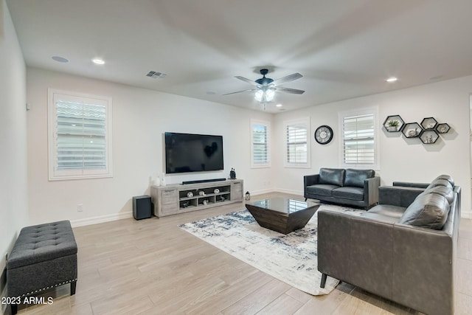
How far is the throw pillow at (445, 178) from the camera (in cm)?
316.7
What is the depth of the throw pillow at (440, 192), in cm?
221.0
